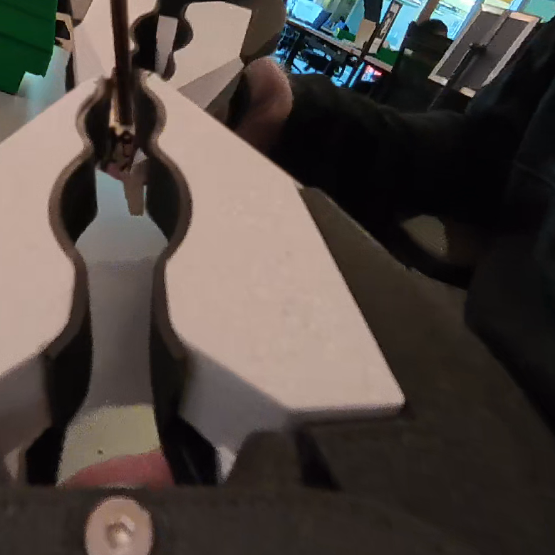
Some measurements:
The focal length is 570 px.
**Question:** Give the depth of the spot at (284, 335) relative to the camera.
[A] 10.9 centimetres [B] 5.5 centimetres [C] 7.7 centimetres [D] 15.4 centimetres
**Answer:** C

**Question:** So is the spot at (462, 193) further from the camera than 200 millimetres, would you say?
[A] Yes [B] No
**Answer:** A

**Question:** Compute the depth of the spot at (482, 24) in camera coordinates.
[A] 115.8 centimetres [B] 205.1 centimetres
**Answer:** B

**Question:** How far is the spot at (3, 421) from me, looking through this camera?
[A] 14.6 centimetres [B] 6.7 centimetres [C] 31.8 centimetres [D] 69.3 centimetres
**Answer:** B

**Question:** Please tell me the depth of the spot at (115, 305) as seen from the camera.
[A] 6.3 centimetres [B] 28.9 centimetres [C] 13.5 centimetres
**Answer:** B

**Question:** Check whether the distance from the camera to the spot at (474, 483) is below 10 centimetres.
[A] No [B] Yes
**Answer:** B

